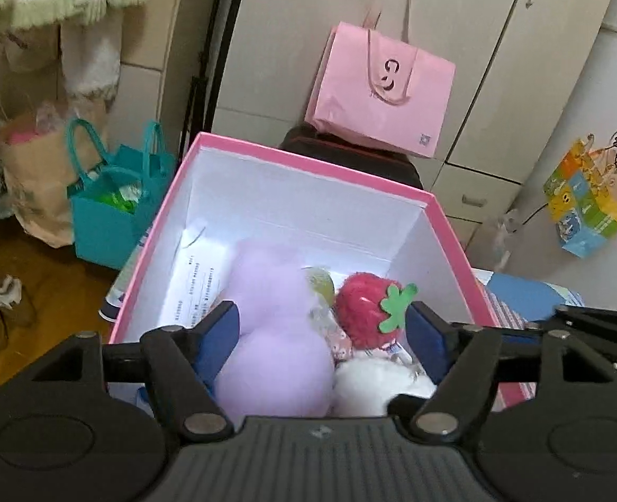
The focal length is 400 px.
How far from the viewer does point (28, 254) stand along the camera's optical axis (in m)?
1.011

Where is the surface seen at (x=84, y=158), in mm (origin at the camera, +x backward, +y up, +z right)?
(-877, 225, -577)

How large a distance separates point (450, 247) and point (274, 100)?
2.676ft

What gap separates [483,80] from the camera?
38.18 inches

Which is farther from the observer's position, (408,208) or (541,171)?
(541,171)

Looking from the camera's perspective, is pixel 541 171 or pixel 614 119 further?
pixel 541 171

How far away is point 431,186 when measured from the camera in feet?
3.940

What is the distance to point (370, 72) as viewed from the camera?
0.848 m

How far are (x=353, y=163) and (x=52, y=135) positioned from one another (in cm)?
72.8

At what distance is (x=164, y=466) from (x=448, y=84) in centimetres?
100.5

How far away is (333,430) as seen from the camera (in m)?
0.059

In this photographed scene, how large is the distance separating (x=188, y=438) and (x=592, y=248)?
3.631ft

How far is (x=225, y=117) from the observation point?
0.999 m

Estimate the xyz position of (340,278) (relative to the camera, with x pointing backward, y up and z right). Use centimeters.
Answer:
(-37.5, -2.6, 3.0)

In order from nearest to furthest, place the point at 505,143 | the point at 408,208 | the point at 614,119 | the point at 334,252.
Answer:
the point at 408,208 < the point at 334,252 < the point at 614,119 < the point at 505,143

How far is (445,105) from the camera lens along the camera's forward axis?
888mm

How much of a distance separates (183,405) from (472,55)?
1.122m

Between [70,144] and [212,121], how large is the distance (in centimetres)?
38.3

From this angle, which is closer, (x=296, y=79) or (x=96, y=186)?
(x=96, y=186)

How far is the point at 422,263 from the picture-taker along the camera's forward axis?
0.323 meters

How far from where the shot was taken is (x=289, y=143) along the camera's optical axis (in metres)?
0.911

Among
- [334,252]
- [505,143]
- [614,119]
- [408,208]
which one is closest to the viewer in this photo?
[408,208]

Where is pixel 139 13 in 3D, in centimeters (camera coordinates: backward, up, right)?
(-87.2, 64.1, -47.4)
